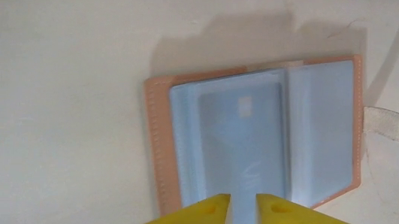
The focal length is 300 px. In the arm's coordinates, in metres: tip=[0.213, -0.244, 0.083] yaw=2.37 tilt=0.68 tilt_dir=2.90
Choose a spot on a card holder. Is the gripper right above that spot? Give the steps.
Card holder: pixel (159, 145)
Going straight down, the gripper lands at: (169, 157)
Error right in the image ≈ -0.003 m
Error up in the image ≈ 0.006 m
Image right, in the arm's axes = (cos(yaw), sin(yaw)) = (cos(2.37), sin(2.37)) = (-0.717, 0.697)
Image up, in the arm's axes = (-sin(yaw), cos(yaw)) = (-0.697, -0.717)
Move = error right × image right + error up × image up = -0.003 × (-0.717, 0.697) + 0.006 × (-0.697, -0.717) = (-0.002, -0.006) m
New position = tip + move = (0.213, -0.244) + (-0.002, -0.006) = (0.211, -0.250) m
Distance to move = √((-0.002)² + (-0.006)²) = 0.006 m
Lined up (within 0.02 m)? 0.006 < 0.02, so yes
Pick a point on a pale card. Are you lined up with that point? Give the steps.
Pale card: pixel (239, 145)
Going straight down, the gripper lands at: (169, 157)
Error right in the image ≈ 0.038 m
Error up in the image ≈ 0.002 m
Image right, in the arm's axes = (cos(yaw), sin(yaw)) = (cos(2.37), sin(2.37)) = (-0.717, 0.697)
Image up, in the arm's axes = (-sin(yaw), cos(yaw)) = (-0.697, -0.717)
Move = error right × image right + error up × image up = 0.038 × (-0.717, 0.697) + 0.002 × (-0.697, -0.717) = (-0.029, 0.025) m
New position = tip + move = (0.213, -0.244) + (-0.029, 0.025) = (0.184, -0.219) m
Distance to move = √((-0.029)² + 0.025²) = 0.038 m
Lined up (within 0.02 m)? 0.038 ≥ 0.02, so no
